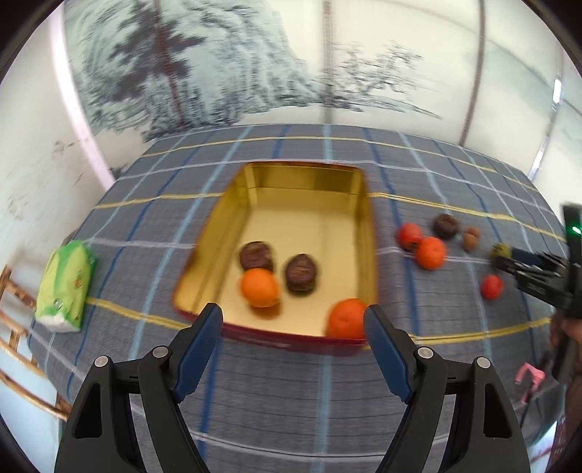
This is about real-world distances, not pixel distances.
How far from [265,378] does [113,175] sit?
1.11 m

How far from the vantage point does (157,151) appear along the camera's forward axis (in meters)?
0.51

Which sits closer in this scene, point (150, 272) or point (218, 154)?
point (150, 272)

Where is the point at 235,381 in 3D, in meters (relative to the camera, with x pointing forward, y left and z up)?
(0.173, 0.052, -0.123)

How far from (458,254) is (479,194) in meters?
0.22

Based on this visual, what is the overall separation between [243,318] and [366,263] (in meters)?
0.14

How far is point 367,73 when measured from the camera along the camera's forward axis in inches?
19.18

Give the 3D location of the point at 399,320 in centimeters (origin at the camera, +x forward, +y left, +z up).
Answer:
(19.6, -10.8, -7.4)

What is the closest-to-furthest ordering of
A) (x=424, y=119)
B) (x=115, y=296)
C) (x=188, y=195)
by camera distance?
(x=115, y=296) → (x=188, y=195) → (x=424, y=119)

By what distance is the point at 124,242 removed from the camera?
0.954ft

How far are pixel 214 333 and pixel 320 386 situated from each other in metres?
0.13

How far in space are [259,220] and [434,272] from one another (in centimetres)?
23.8

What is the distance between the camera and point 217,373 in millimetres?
177

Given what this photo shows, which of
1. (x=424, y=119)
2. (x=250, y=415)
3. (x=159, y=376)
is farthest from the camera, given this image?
(x=424, y=119)

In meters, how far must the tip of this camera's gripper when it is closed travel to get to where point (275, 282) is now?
0.08

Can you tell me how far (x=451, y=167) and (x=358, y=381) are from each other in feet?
1.59

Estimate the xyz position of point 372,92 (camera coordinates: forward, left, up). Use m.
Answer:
(0.533, -0.247, 0.468)

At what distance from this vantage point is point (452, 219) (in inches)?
9.96

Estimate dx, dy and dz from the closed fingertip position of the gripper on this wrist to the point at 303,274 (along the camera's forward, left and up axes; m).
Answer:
(0.088, -0.012, 0.007)

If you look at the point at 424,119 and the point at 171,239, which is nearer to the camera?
the point at 171,239

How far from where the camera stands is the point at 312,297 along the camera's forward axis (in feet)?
0.74

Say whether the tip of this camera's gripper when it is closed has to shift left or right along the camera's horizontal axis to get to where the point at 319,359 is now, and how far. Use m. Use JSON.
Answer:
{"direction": "right", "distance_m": 0.025}

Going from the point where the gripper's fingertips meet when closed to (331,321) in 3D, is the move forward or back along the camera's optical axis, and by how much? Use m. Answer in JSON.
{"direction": "forward", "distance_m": 0.049}

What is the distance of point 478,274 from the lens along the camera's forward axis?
22.2 cm

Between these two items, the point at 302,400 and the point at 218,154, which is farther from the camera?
the point at 218,154

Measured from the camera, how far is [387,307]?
209 mm

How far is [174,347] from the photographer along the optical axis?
0.07 meters
